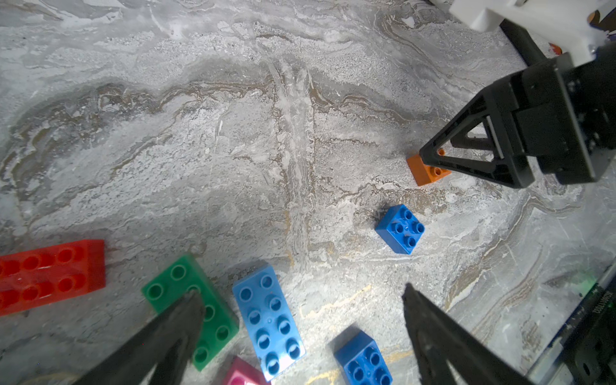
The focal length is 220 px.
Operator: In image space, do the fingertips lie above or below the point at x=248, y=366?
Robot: above
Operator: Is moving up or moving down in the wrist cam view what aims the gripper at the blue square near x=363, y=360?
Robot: down
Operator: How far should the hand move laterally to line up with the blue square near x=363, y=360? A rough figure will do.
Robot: right 2 inches
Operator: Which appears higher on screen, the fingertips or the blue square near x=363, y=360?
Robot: the fingertips
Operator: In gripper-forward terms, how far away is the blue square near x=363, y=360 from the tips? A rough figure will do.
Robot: approx. 1 inch
